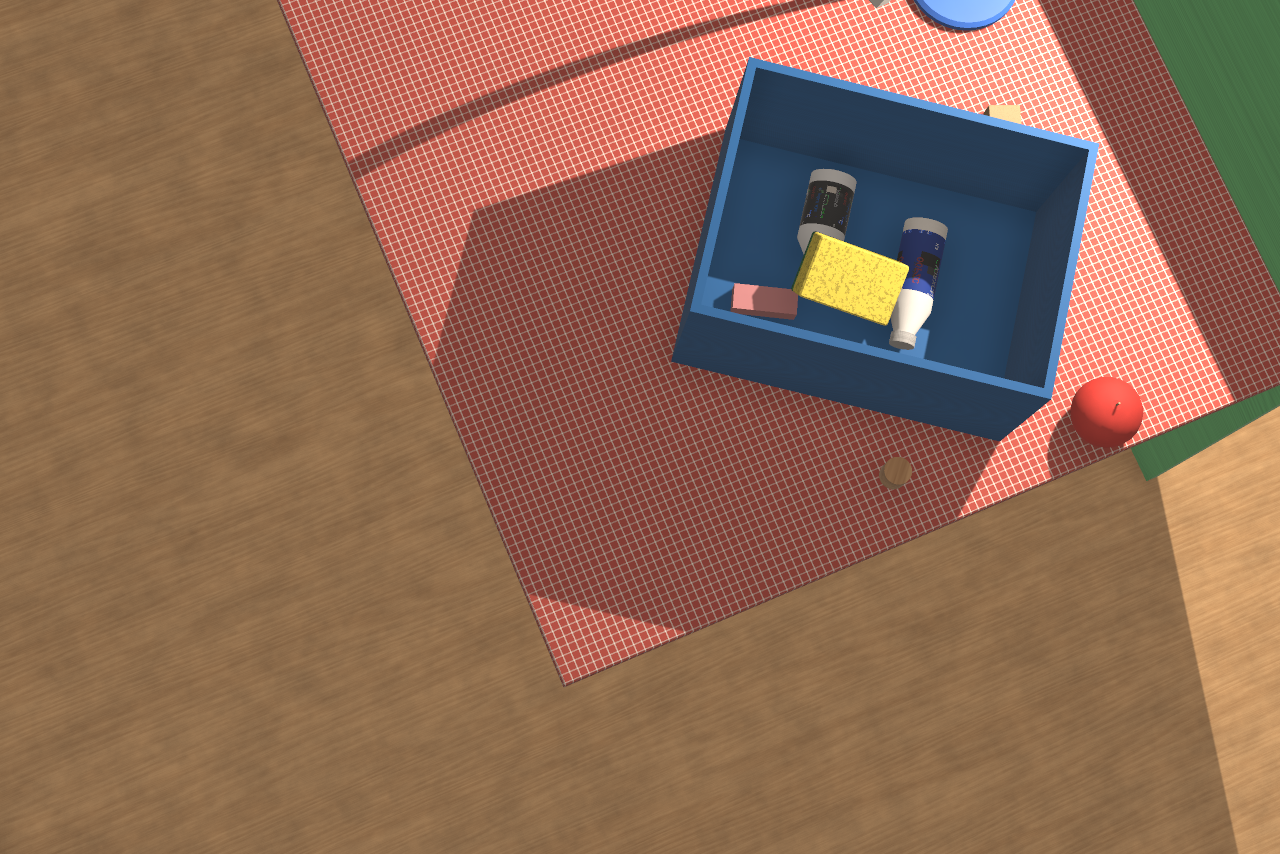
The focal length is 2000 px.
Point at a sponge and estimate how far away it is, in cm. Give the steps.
Pixel: (849, 278)
Opposite edges: (801, 261), (897, 295)
Apparent size = √((897 − 801)² + (295 − 261)²) = 102 px
Real size ≈ 12.2 cm
Distance = focal length × real size ÷ apparent size = 2000 × 12.2 ÷ 102 = 239.2 cm
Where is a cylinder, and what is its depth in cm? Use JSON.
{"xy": [895, 473], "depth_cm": 231.5}
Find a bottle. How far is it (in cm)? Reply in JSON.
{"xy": [826, 205], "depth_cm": 235.0}
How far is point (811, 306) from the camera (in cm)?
237.9
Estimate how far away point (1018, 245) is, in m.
2.416
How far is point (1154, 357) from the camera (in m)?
2.402
